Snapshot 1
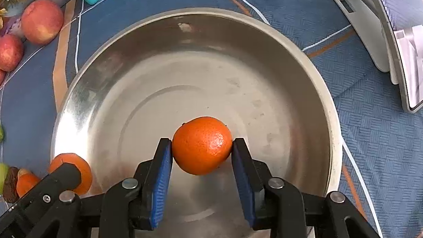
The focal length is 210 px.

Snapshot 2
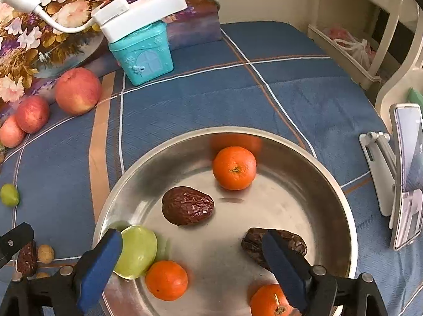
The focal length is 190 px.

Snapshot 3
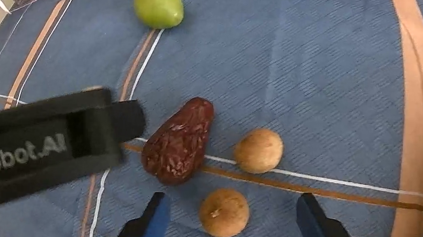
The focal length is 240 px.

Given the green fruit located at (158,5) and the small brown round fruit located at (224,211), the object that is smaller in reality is the small brown round fruit.
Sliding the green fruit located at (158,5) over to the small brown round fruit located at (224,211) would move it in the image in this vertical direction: down.
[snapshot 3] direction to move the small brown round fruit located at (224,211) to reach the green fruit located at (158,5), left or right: left
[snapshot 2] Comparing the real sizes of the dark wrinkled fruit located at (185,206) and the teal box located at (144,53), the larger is the teal box.
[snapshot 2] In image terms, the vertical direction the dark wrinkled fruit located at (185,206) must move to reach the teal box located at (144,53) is up.
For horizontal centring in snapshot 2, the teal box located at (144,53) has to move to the right.
